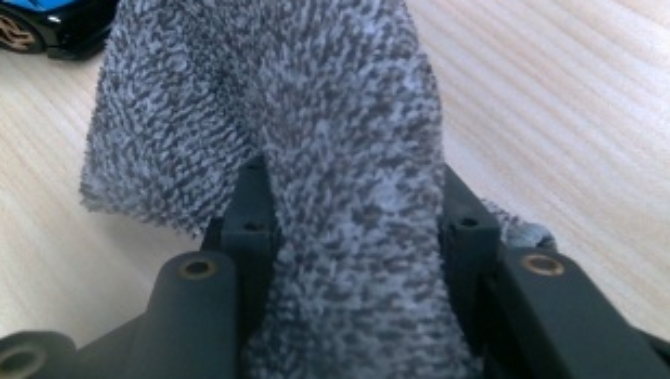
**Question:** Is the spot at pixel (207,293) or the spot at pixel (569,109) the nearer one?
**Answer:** The spot at pixel (207,293) is closer.

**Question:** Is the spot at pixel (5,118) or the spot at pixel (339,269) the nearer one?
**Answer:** The spot at pixel (339,269) is closer.

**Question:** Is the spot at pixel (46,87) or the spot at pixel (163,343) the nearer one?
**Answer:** The spot at pixel (163,343) is closer.

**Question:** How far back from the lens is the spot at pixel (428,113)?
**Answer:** Maybe 7.6 cm.

